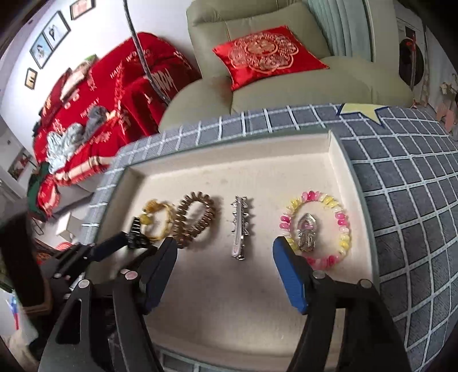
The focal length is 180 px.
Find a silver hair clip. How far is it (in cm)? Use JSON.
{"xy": [240, 215], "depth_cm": 16.2}
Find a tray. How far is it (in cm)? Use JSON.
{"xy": [225, 312], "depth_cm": 12.3}
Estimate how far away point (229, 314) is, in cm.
12.0
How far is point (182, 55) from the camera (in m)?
1.01
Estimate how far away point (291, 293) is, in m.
0.07
